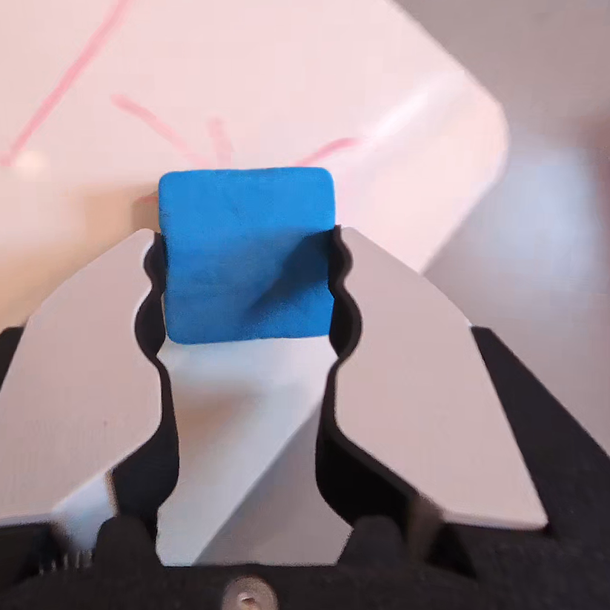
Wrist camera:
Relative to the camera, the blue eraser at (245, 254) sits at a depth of 5.3 in.
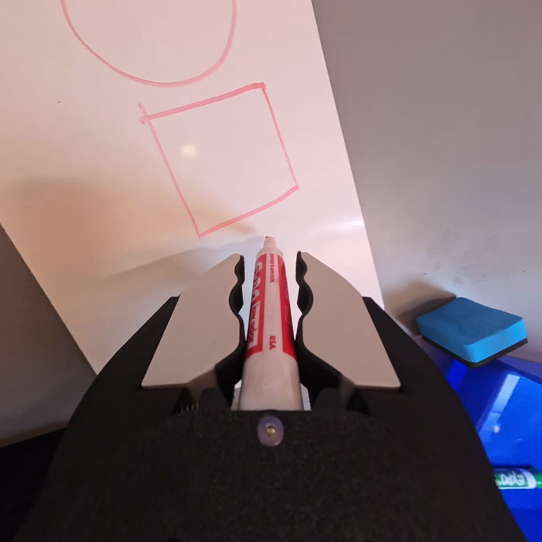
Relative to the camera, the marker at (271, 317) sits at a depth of 3.3 in.
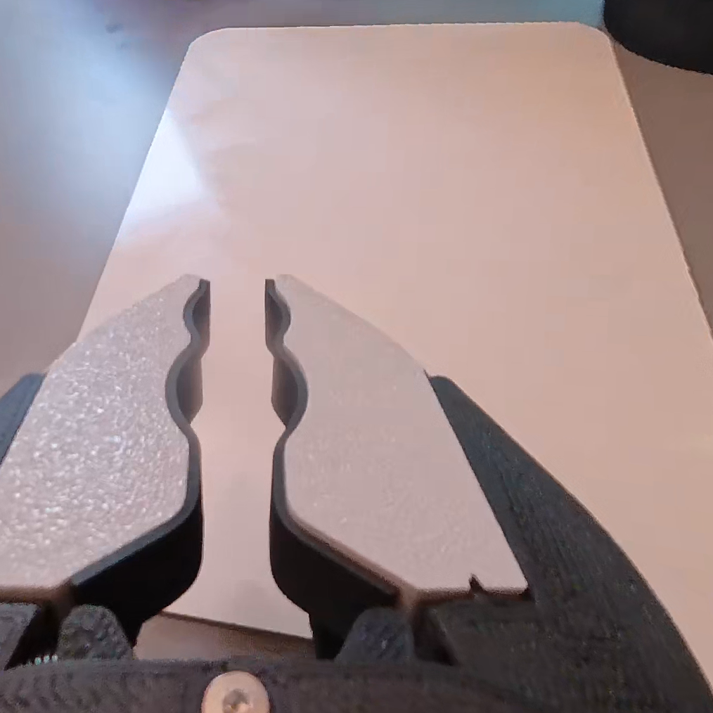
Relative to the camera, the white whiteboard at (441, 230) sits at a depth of 9.8 in.
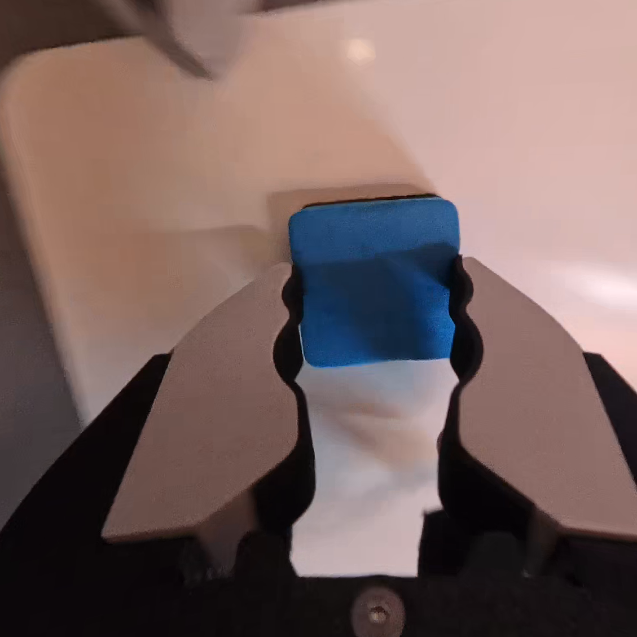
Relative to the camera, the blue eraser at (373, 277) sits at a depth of 5.3 in.
